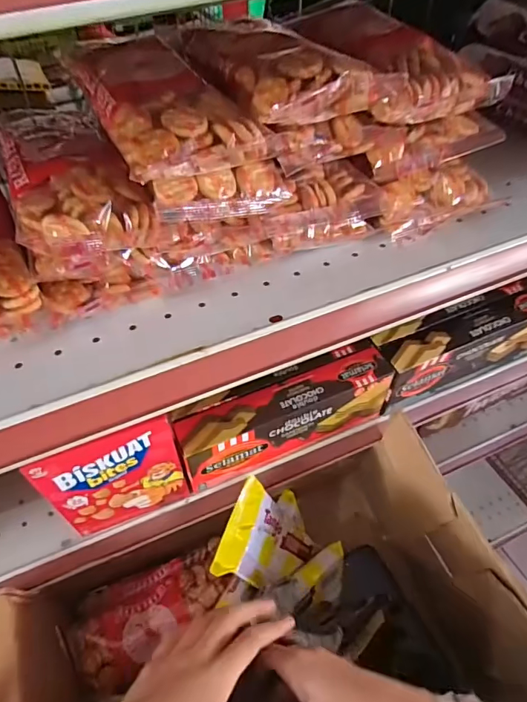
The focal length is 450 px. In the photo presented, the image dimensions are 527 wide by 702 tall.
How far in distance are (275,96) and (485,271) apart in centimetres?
21.3

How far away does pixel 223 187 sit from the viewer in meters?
0.270

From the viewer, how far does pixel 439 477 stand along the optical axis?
0.412 metres

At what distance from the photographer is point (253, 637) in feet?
1.041

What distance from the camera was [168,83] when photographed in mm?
273

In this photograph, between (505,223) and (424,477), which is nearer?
(505,223)

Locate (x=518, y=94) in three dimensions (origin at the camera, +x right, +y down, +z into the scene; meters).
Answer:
(0.242, -0.242, 0.460)

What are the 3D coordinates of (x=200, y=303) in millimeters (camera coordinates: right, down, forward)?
(-44, -32, 318)

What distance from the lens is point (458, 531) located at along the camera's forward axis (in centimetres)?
40.9

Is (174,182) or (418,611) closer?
(174,182)

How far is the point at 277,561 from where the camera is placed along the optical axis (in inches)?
17.79

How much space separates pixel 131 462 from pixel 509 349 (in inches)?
16.47

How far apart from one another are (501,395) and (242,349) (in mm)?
605

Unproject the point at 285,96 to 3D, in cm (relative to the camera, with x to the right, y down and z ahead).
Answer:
(1.1, -13.7, 25.7)

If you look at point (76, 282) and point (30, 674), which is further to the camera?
point (30, 674)

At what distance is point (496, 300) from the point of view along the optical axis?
1.609 feet

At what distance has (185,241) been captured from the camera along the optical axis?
11.58 inches

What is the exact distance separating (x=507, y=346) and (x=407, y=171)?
27.5 cm

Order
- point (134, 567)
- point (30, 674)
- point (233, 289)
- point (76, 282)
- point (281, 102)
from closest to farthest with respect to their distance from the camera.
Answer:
point (281, 102) < point (76, 282) < point (233, 289) < point (30, 674) < point (134, 567)

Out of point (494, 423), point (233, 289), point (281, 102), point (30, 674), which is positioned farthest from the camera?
point (494, 423)

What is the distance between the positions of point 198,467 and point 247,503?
68 mm

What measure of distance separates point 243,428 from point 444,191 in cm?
23.5

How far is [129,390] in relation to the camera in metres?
0.278
